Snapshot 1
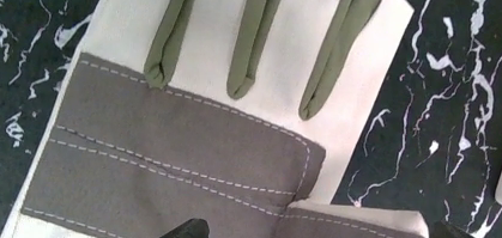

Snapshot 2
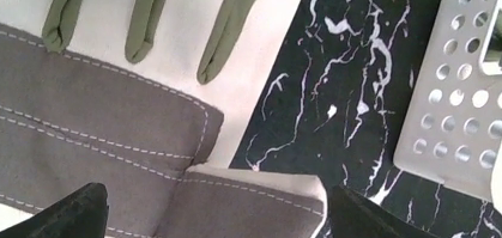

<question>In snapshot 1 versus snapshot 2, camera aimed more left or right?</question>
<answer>left</answer>
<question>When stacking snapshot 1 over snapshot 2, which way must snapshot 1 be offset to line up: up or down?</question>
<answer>up</answer>
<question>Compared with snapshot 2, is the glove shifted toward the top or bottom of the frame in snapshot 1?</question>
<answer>bottom</answer>
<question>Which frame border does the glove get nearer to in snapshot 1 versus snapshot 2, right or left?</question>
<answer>right</answer>
